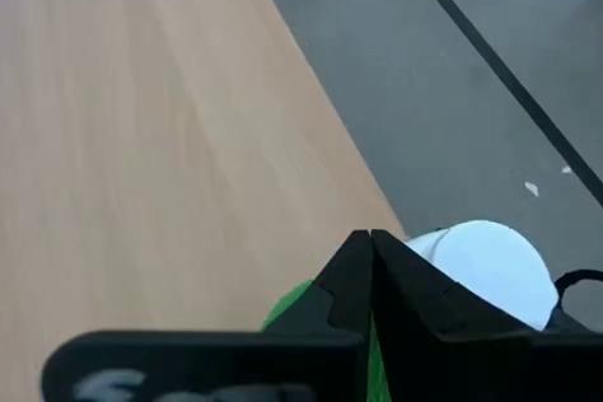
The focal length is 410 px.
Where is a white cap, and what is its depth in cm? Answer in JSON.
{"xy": [487, 270], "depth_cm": 12.6}
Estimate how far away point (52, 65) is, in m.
0.242
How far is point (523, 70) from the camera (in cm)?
167.7
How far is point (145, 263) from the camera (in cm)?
19.8
